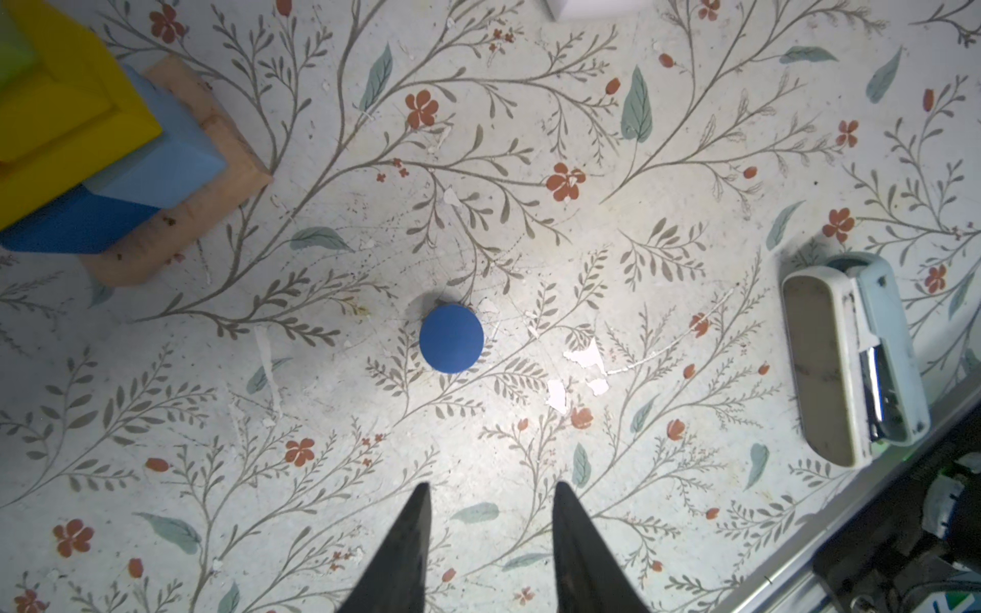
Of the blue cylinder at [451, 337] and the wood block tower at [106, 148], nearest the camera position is the wood block tower.
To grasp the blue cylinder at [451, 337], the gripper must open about 2.9 cm.
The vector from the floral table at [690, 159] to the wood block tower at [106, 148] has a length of 23.3 cm.
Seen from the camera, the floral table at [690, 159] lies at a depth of 18.0 cm.
